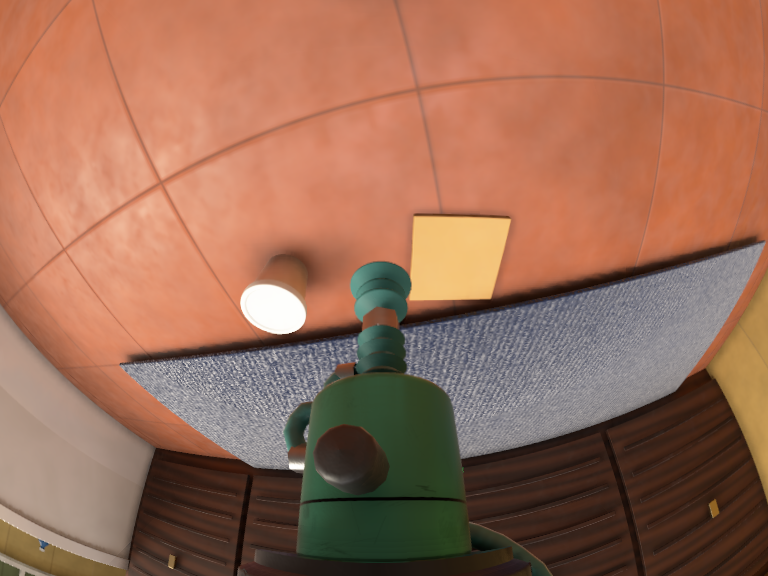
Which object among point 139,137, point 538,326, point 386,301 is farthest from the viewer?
point 538,326

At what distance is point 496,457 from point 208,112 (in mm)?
959

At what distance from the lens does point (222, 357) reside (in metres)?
0.442

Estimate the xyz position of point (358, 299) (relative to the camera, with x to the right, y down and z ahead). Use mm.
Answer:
(-9, 4, 111)

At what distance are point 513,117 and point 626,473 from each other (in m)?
0.912

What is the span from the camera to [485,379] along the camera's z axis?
1.587ft

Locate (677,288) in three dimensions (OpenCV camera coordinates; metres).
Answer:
(0.503, 0.001, 0.359)

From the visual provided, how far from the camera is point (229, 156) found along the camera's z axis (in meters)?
0.270

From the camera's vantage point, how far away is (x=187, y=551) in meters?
0.602

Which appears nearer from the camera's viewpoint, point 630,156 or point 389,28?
point 389,28

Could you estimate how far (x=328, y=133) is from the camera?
26.3cm

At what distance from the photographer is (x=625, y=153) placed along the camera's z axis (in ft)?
0.847

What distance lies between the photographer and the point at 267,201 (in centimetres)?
30.7

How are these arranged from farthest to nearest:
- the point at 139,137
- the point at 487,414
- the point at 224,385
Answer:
the point at 487,414, the point at 224,385, the point at 139,137

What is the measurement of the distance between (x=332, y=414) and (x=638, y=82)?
0.408m

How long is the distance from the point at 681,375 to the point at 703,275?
0.484m

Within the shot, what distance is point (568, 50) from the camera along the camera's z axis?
196 mm

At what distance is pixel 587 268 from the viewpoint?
36.8 centimetres

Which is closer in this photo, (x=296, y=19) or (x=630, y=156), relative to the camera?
(x=296, y=19)

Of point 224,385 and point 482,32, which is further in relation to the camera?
point 224,385

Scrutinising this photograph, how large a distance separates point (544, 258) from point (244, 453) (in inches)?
35.96

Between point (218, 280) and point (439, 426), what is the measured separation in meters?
0.393

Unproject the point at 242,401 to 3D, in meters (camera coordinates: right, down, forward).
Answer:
(-0.279, 0.224, 0.537)
